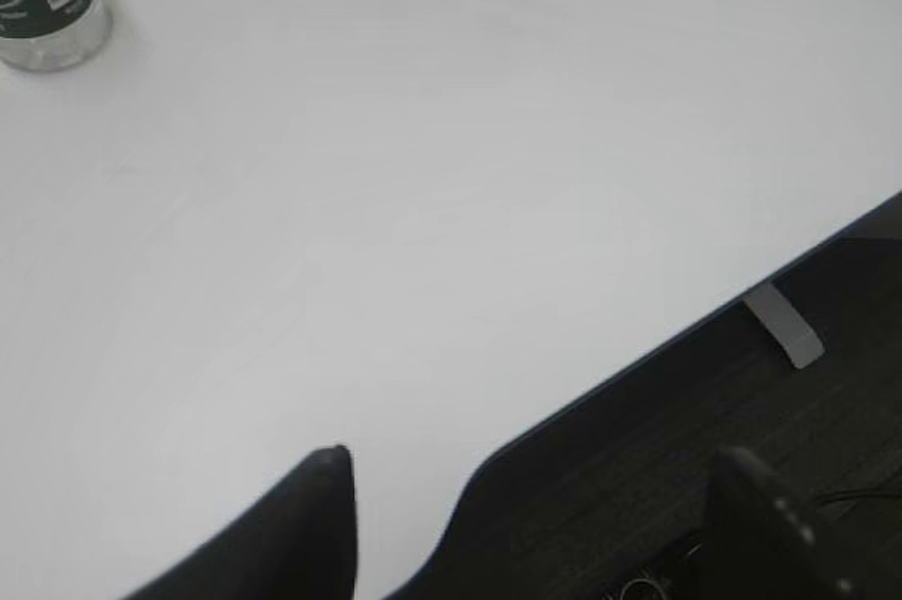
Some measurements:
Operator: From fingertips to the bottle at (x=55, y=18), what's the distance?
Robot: Around 372 mm
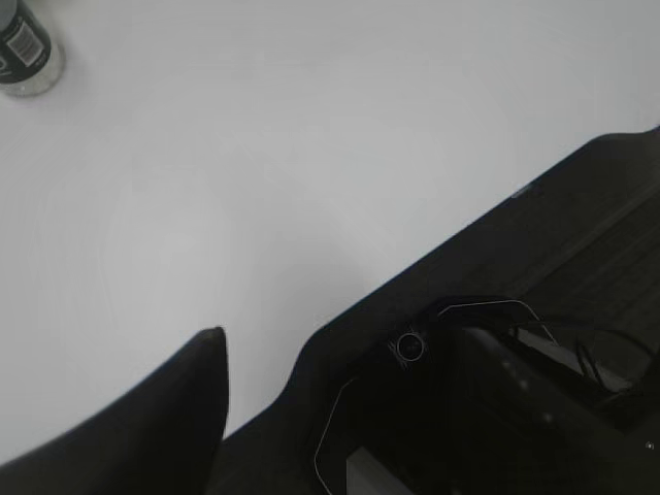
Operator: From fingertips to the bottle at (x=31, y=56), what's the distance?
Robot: Around 368 mm
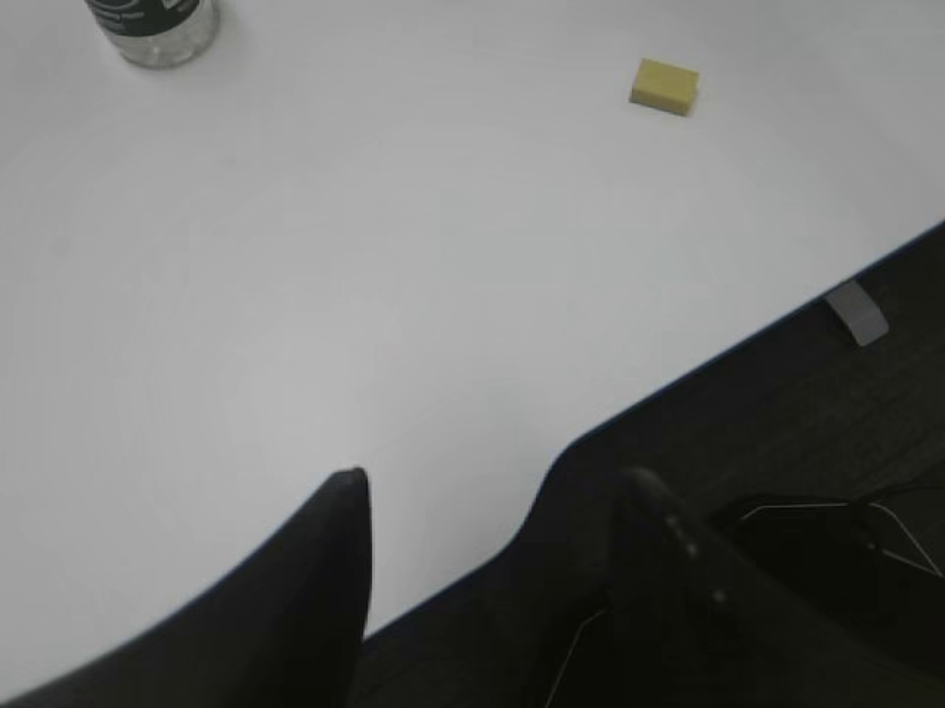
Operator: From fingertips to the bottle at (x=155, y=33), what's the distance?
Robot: Around 350 mm
